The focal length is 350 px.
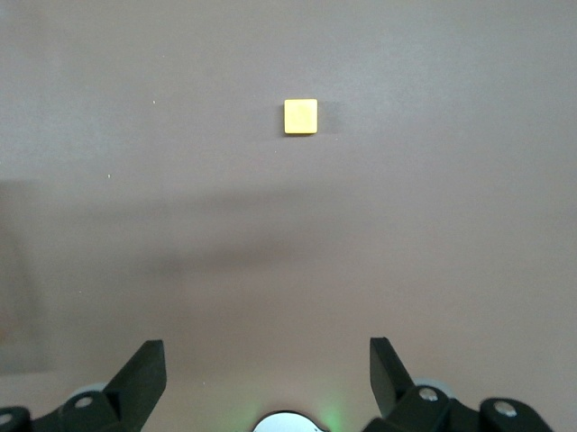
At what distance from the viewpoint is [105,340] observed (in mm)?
689

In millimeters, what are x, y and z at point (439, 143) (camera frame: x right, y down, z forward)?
(247, -123, 577)

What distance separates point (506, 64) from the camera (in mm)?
545

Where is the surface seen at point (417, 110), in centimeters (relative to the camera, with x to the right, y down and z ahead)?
(20.7, -17.5, 56.6)

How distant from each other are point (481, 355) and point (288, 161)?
519mm

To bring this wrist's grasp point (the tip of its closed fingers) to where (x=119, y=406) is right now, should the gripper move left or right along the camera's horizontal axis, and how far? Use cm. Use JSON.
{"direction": "left", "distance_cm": 4.5}

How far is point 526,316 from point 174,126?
718mm

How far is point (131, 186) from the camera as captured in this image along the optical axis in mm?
616

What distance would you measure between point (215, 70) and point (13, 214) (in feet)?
1.508

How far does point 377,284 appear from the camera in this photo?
0.638m

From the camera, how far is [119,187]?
61.7 centimetres

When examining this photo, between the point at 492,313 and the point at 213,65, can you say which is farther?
the point at 492,313

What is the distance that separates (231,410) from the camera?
28.13 inches

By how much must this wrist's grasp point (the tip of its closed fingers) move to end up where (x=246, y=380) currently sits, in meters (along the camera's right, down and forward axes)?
(-0.078, 0.267, 0.532)

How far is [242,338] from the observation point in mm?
675

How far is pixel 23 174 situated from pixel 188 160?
0.997 feet

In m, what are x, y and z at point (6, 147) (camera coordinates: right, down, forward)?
(-0.500, -0.124, 0.609)

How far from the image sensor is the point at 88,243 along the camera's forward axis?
644 millimetres

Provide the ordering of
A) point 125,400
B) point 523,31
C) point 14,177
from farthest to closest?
point 14,177
point 523,31
point 125,400

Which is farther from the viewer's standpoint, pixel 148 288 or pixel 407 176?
pixel 148 288

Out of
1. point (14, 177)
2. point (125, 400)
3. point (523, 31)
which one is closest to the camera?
point (125, 400)

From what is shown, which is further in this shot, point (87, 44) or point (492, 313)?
point (492, 313)

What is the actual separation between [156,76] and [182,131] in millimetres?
98

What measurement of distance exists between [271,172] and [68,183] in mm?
367

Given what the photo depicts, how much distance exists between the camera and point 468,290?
63.3cm

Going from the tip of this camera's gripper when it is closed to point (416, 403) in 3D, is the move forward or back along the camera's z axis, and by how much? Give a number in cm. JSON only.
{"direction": "back", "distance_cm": 6.3}

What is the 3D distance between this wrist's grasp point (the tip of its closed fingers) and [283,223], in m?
0.458
